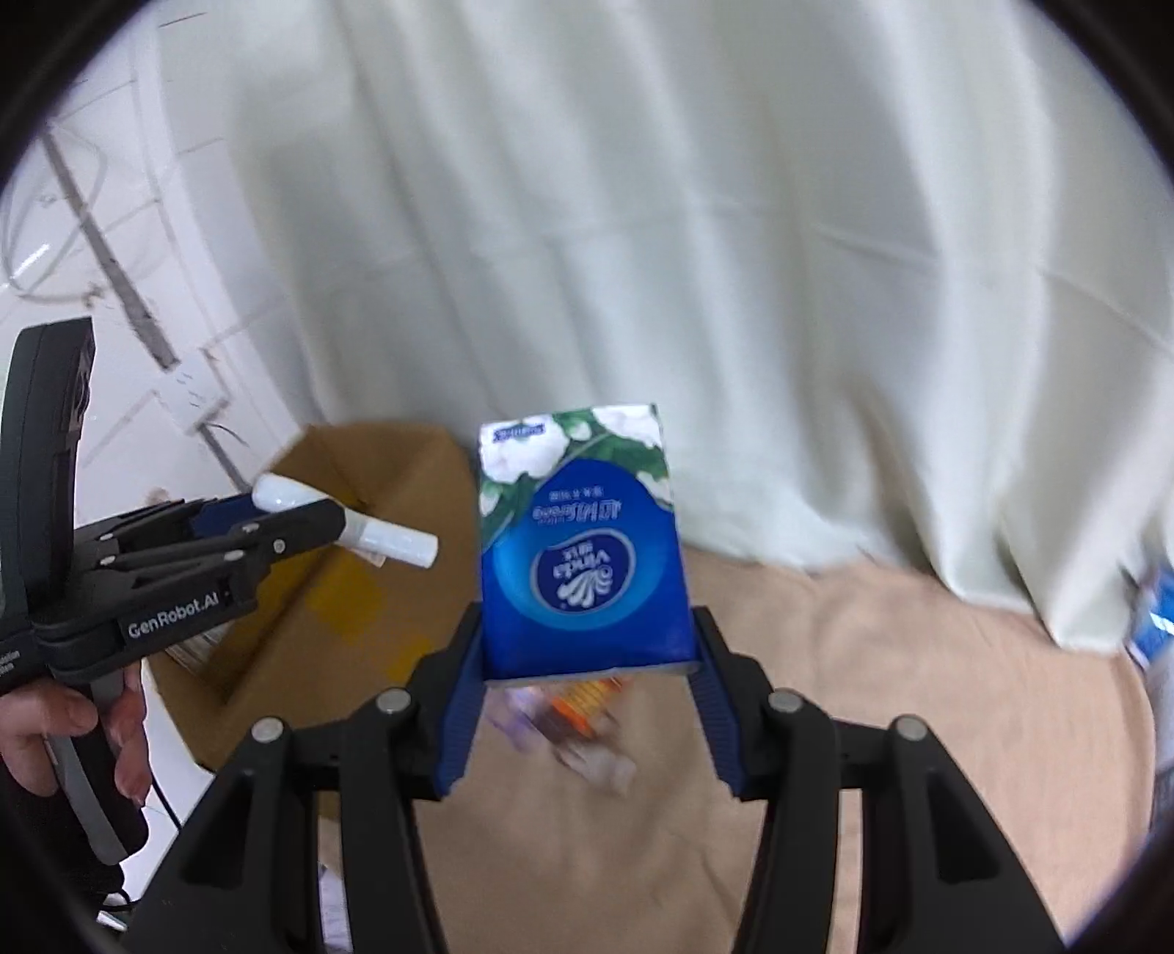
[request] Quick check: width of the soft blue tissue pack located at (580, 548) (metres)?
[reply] 0.050 m
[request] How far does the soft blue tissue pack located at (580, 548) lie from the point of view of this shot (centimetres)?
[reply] 11.2 cm
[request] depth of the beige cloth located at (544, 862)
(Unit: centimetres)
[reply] 23.1 cm
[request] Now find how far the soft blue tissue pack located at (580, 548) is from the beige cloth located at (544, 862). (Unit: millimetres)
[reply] 261 mm
